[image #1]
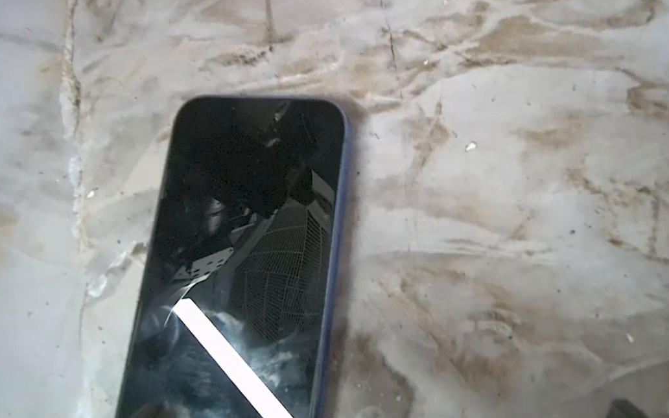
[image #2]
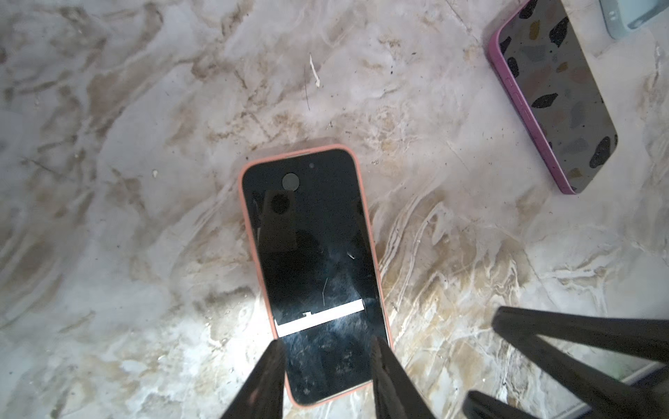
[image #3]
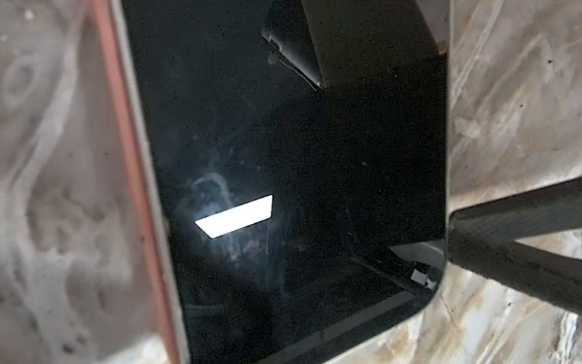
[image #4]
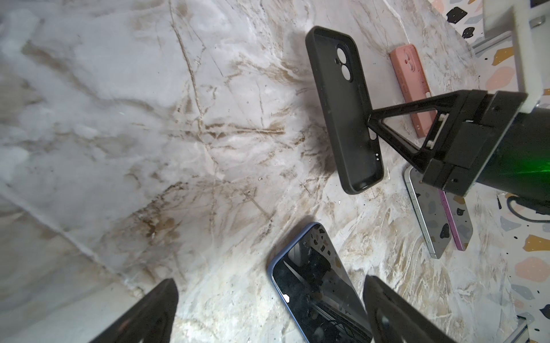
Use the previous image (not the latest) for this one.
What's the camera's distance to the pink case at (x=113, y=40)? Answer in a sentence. The pink case at (x=113, y=40) is at a depth of 3.1 inches.
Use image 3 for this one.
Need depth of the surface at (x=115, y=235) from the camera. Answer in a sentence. The surface at (x=115, y=235) lies at roughly 3.9 inches from the camera.
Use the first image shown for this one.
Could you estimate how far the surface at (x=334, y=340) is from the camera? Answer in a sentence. In camera coordinates, the surface at (x=334, y=340) has a depth of 6.1 inches.
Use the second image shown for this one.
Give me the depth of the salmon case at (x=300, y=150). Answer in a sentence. The camera sees the salmon case at (x=300, y=150) at a depth of 6.0 inches.
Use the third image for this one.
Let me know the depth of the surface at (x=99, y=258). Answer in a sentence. The range from the camera to the surface at (x=99, y=258) is 3.9 inches.
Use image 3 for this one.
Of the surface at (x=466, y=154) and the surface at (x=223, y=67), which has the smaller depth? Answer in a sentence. Checking the surface at (x=466, y=154) against the surface at (x=223, y=67), the one with less depth is the surface at (x=223, y=67).
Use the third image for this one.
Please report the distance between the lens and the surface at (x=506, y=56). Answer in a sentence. By my estimate, the surface at (x=506, y=56) is 5.5 inches from the camera.
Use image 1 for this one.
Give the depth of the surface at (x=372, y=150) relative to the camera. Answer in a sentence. The camera's distance to the surface at (x=372, y=150) comes out to 6.4 inches.
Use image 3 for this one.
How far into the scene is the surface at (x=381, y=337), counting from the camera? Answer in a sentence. Relative to the camera, the surface at (x=381, y=337) sits at a depth of 6.1 inches.
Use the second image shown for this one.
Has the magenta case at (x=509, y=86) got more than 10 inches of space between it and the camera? No
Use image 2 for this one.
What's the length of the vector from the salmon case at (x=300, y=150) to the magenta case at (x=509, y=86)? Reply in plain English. Straight-line distance, the salmon case at (x=300, y=150) to the magenta case at (x=509, y=86): 6.6 inches.
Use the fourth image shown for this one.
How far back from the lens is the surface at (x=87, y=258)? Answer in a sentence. The surface at (x=87, y=258) appears at a camera distance of 4.6 inches.
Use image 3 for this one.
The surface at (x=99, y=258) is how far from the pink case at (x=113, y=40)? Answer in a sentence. From the pink case at (x=113, y=40) to the surface at (x=99, y=258) it is 1.7 inches.
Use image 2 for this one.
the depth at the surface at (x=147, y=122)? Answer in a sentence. The depth of the surface at (x=147, y=122) is 5.1 inches.
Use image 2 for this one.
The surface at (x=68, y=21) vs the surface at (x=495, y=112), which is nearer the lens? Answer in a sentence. Measured from the camera, the closer of the surface at (x=68, y=21) and the surface at (x=495, y=112) is the surface at (x=68, y=21).
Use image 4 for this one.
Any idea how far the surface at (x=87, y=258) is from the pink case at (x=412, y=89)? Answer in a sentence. Measured in 3D, the distance from the surface at (x=87, y=258) to the pink case at (x=412, y=89) is 18.2 inches.
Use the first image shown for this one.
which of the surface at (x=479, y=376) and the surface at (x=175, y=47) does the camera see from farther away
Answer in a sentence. Between the surface at (x=479, y=376) and the surface at (x=175, y=47), the greater distance from the camera belongs to the surface at (x=175, y=47).
